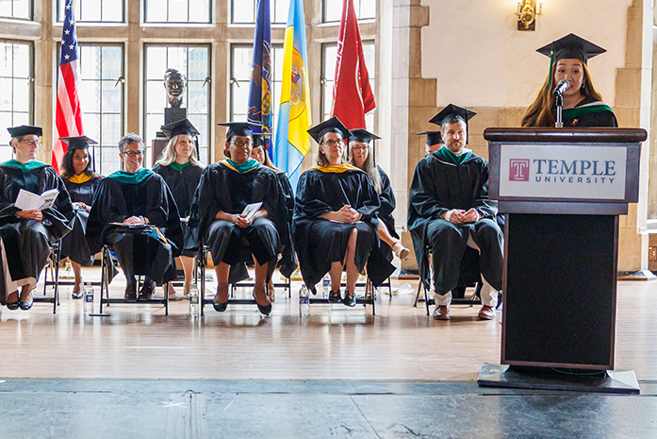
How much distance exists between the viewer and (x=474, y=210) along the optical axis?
612cm

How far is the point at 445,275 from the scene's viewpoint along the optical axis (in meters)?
5.94

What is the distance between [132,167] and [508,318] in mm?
3534

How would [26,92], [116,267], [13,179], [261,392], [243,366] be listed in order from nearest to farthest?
[261,392], [243,366], [13,179], [116,267], [26,92]

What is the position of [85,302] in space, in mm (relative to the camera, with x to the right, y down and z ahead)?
(-1802, 616, 6043)

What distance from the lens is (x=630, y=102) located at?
8.49 meters

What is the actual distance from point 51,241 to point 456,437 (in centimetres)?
413

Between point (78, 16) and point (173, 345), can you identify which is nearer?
point (173, 345)

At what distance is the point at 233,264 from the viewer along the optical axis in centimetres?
586

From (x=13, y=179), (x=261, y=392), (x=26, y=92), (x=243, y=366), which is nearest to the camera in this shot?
(x=261, y=392)

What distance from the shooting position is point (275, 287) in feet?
24.3

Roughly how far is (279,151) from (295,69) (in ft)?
2.81

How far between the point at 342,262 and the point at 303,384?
2.51 meters

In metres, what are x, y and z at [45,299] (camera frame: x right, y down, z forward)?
(-2.05, 0.58, 5.89)

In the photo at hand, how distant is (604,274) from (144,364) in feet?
7.24

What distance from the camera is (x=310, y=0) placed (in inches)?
377

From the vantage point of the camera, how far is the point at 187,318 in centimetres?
570

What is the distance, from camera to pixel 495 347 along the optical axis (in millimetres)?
4858

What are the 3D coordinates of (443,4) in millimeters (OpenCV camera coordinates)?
(1158, -2170, 8321)

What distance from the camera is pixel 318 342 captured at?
4877 millimetres

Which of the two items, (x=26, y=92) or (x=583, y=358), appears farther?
(x=26, y=92)

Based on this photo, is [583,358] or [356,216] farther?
[356,216]

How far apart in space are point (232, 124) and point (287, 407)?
133 inches
